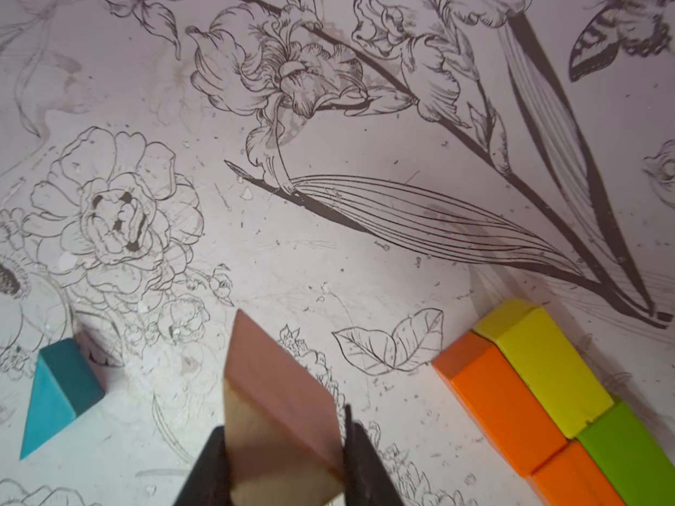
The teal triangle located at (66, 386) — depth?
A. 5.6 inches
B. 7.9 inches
B

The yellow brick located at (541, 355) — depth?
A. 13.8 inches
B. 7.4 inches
B

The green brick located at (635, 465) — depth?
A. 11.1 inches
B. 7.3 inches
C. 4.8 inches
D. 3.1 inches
B

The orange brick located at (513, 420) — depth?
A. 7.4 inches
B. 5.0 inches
A

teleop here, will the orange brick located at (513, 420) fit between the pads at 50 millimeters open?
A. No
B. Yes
B

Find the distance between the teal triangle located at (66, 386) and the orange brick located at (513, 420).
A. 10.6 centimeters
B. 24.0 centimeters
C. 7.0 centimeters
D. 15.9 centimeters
B

